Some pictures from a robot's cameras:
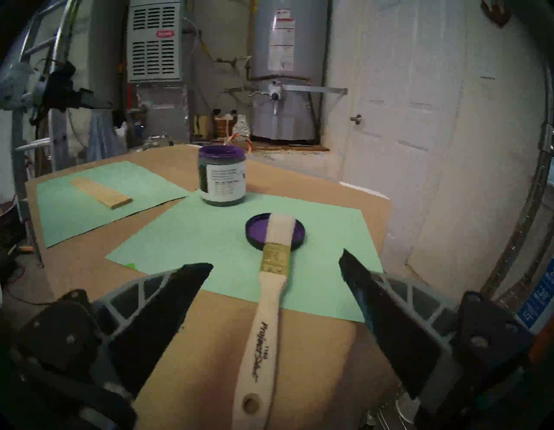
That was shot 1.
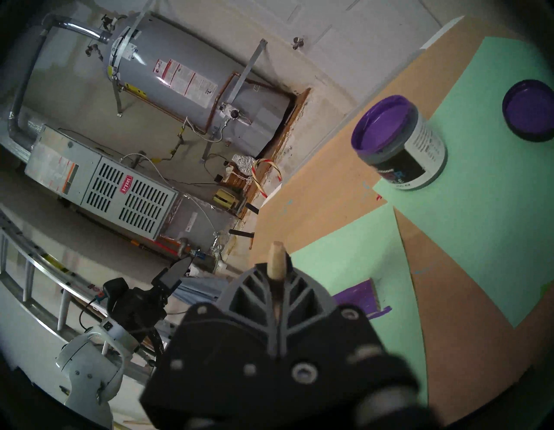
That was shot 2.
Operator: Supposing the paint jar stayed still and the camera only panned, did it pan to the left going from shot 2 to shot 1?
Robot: No
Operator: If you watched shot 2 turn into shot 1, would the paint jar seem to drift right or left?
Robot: Left
